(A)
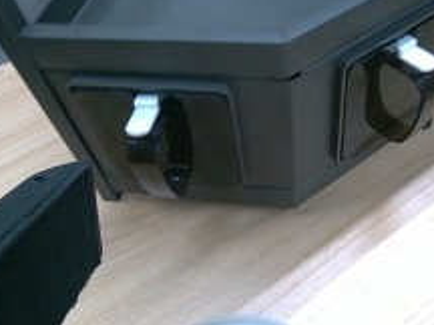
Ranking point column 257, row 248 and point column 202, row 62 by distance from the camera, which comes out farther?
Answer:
Point column 257, row 248
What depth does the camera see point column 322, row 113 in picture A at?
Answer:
About 227mm
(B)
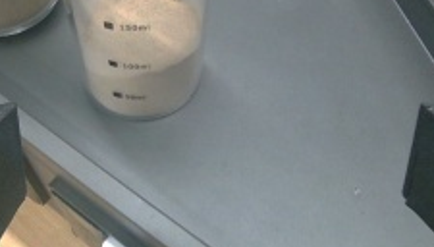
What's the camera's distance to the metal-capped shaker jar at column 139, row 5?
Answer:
About 133mm
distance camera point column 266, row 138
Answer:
About 192mm
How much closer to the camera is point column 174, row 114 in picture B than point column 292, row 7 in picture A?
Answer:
54mm
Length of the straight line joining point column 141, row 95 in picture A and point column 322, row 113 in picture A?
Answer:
About 93mm
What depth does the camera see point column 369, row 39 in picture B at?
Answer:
About 232mm
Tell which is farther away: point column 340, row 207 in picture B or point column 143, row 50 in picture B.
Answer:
Point column 340, row 207 in picture B
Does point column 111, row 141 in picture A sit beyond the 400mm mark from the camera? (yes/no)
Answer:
No
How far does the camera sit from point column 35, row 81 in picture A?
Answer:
About 235mm
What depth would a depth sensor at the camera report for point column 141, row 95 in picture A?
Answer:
About 213mm
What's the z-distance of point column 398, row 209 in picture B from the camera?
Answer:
About 183mm
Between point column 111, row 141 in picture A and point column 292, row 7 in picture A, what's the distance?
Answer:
About 129mm
